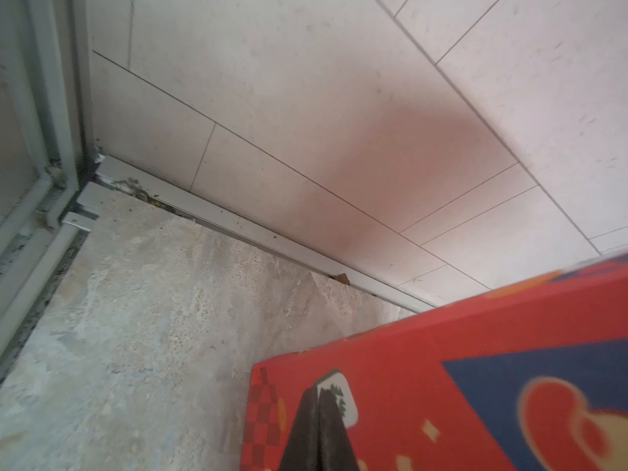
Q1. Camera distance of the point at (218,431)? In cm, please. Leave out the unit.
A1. 18.4

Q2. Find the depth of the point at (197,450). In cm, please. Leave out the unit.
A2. 17.4

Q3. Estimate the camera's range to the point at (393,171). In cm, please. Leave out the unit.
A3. 24.8

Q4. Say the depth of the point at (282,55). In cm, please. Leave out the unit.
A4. 18.0

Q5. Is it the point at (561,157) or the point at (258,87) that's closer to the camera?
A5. point at (258,87)

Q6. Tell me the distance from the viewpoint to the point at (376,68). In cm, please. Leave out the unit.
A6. 18.5

